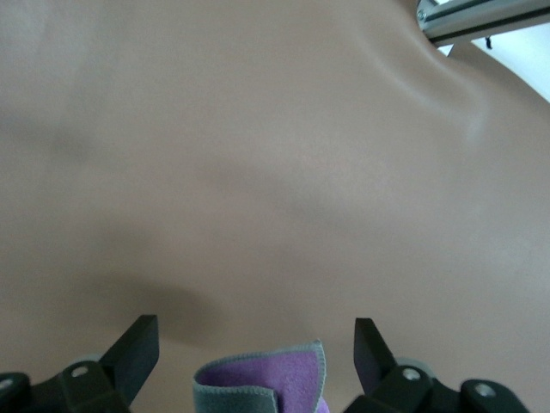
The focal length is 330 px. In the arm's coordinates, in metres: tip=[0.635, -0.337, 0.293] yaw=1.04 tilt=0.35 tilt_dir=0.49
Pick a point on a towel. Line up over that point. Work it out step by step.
Towel: at (281, 380)
Spot straight below the gripper: (202, 202)
Gap right in the image ~ 0.026 m
Gap up in the image ~ -0.073 m
Image right, in the arm's axes = (cos(yaw), sin(yaw)) = (cos(1.04), sin(1.04)) = (0.506, 0.862)
Image up, in the arm's axes = (-sin(yaw), cos(yaw)) = (-0.862, 0.506)
Move = gap right * image right + gap up * image up = 0.026 * (0.506, 0.862) + (-0.073) * (-0.862, 0.506) = (0.076, -0.015) m
Goal = tip + move = (0.635, -0.337) + (0.076, -0.015) = (0.711, -0.352) m
Distance to move = sqrt(0.076**2 + (-0.015)**2) = 0.077 m
Lined up already (within 0.02 m)? 0.077 >= 0.02, so no
